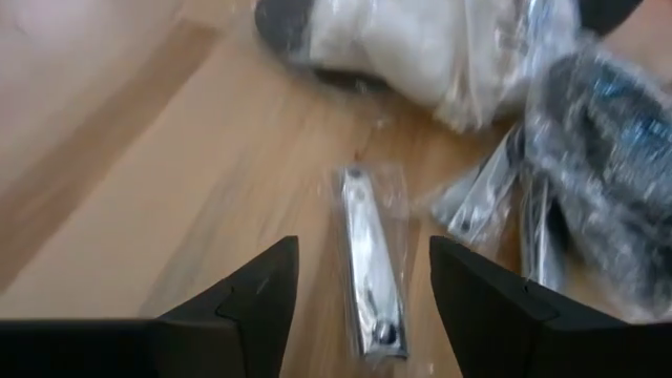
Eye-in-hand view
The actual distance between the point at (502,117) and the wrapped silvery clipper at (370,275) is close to 10.8 centimetres.
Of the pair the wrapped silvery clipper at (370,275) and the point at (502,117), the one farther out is the point at (502,117).
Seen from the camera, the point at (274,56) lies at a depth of 19.2 centimetres.
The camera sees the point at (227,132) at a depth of 15.9 centimetres.
